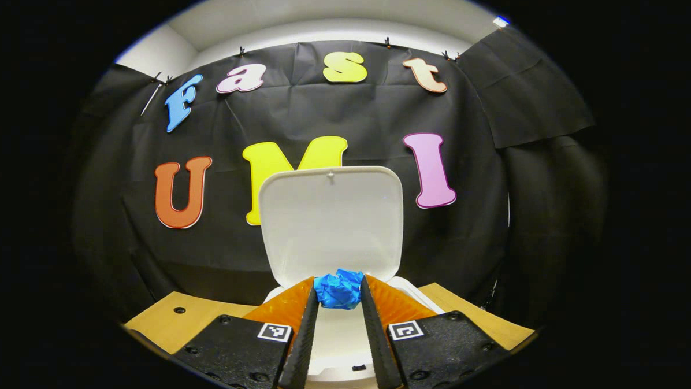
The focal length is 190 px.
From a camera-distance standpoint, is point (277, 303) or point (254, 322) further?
point (277, 303)

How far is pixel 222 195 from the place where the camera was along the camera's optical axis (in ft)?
1.50

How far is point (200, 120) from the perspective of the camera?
1.526 feet

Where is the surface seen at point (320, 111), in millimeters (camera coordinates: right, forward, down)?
(-80, 554, -315)

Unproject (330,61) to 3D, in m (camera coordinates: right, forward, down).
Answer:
(-0.059, 0.581, -0.634)

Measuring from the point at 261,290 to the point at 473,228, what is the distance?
2.495 feet

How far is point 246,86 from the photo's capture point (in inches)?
20.26

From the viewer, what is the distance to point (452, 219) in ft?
1.82

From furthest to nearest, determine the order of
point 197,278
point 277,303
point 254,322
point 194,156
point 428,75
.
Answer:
point 428,75 → point 194,156 → point 197,278 → point 277,303 → point 254,322

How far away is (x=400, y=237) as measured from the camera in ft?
0.73

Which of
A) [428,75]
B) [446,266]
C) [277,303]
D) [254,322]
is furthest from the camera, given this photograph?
[428,75]

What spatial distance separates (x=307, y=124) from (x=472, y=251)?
2.600ft

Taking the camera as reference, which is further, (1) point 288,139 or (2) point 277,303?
(1) point 288,139

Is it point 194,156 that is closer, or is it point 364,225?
point 364,225

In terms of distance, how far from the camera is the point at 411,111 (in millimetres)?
602

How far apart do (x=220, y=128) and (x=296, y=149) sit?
29.9cm

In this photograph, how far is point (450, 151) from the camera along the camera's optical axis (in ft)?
1.90

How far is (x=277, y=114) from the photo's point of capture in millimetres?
526

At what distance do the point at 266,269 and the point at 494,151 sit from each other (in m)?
0.98

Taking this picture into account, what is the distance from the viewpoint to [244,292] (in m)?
0.41

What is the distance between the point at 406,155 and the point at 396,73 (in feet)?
1.57

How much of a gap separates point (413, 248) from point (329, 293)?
1.601 feet

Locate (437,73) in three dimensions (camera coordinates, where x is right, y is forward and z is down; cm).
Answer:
(45.6, 63.4, -67.7)
